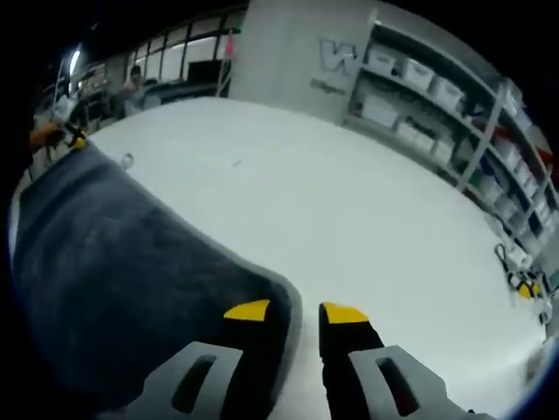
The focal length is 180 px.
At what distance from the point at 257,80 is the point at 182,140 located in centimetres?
236.9

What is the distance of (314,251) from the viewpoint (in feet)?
0.598

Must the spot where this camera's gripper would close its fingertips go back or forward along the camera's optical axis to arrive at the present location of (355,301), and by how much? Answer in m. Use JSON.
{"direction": "forward", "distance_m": 0.021}

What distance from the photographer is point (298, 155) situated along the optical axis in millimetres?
350

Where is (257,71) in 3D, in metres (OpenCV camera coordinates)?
(-0.462, -1.969, 1.868)

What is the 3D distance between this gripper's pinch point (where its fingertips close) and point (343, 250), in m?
0.081

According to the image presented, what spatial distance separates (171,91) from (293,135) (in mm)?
2103

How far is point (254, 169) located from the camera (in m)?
0.276

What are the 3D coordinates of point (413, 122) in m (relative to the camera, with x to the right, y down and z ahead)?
(1.512, -1.200, 1.704)

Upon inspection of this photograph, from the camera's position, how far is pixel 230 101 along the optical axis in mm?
718

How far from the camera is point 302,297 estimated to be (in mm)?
142

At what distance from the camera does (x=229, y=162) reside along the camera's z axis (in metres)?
0.277

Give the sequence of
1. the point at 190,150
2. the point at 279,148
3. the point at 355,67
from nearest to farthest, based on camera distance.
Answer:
the point at 190,150 → the point at 279,148 → the point at 355,67

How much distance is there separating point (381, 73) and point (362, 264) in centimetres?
179.5

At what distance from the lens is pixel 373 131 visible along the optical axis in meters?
1.937

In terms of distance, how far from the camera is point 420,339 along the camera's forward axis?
0.398 ft

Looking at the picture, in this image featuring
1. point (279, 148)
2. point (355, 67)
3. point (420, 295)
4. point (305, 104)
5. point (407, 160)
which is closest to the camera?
point (420, 295)

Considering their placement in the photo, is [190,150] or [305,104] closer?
[190,150]

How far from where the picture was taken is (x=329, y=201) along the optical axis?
25.3 cm

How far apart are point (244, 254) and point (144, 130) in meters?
0.488

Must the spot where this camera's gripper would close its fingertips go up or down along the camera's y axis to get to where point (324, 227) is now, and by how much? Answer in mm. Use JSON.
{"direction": "up", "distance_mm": 45}

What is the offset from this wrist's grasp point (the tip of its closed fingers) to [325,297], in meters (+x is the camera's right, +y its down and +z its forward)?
(0.017, 0.012, 0.020)

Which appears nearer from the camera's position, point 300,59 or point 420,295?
point 420,295

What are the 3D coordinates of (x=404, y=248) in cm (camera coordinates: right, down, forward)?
(15.3, 4.1, 21.6)

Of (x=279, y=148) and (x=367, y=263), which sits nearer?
(x=367, y=263)

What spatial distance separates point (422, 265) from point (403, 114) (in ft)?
7.715

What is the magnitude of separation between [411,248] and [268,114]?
0.625 metres
